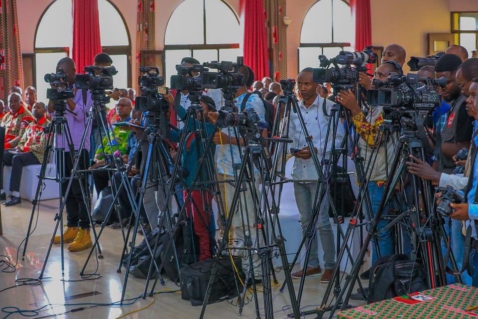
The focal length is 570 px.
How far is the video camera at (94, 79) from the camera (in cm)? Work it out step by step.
Edge pixels: (76, 74), (116, 74)
Real size ≈ 28.9 cm
Size in pixels = 116 − 76 = 40 px
Distance = focal length × real size ÷ size in pixels = 570 × 28.9 ÷ 40 = 411.8 cm
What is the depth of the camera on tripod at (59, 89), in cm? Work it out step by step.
Edge pixels: (47, 73), (51, 112)
Real size ≈ 30.2 cm
Size in pixels = √((51 − 47)² + (112 − 73)²) = 39 px
Distance = focal length × real size ÷ size in pixels = 570 × 30.2 ÷ 39 = 441.4 cm
